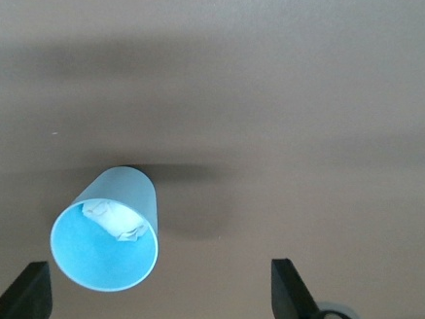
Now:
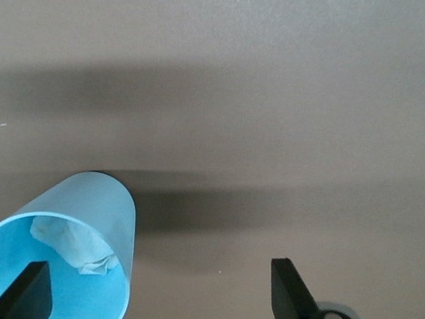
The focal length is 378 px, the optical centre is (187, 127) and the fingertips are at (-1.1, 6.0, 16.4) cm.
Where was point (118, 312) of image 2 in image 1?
[149, 265]
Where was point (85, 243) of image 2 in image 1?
[120, 219]
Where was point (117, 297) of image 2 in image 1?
[147, 255]
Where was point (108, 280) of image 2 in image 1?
[139, 244]
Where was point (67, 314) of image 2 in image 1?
[111, 268]
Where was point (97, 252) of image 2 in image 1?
[130, 225]
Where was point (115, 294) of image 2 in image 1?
[145, 253]
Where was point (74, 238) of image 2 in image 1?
[113, 215]
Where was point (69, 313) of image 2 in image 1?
[113, 267]
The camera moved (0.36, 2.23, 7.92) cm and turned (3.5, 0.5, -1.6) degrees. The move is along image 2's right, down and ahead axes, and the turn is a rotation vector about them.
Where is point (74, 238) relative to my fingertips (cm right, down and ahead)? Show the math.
In image 1: (113, 215)
Lens distortion: small
With the camera's turn undone = (113, 215) rotated by (-3.5, -0.5, 1.6) degrees = (106, 238)
Disparity in x = 106 - 74 = 32 px
Pixels from centre = 106 - 187 = -81 px
Depth = (focal length * move right - pixels from centre * move ahead) / disparity = (378 * 0.36 - (-81) * 7.92) / 32 = (136.08 - (-641.52)) / 32 = 777.6 / 32 = 24.3 cm
Right of the camera = (x - centre x) * depth / focal length = (74 - 187) * 24.3 / 378 = -7.3 cm
Down from the camera = (y - centre y) * depth / focal length = (238 - 127) * 24.3 / 378 = 7.1 cm
From the fingertips = (right, down, depth) - fingertips = (-7.3, 7.1, 24.3) - (-1.1, 6.0, 16.4) = (-6.2, 1.1, 7.9) cm
Would the fingertips close on that exact spot? no
